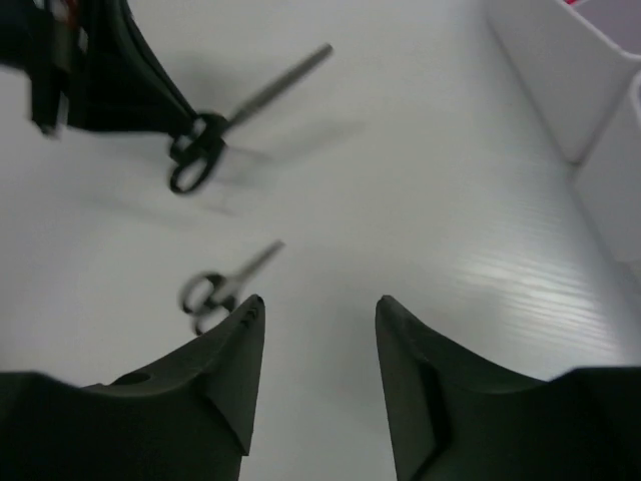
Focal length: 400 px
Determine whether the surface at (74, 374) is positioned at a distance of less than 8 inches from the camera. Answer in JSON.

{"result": false}

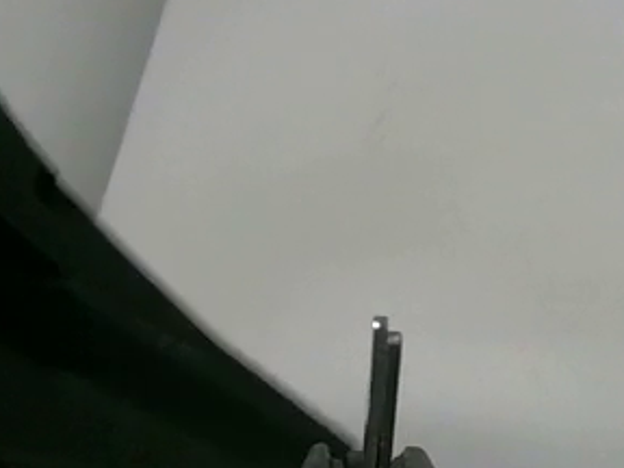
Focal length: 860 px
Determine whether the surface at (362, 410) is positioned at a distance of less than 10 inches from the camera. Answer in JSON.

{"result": false}

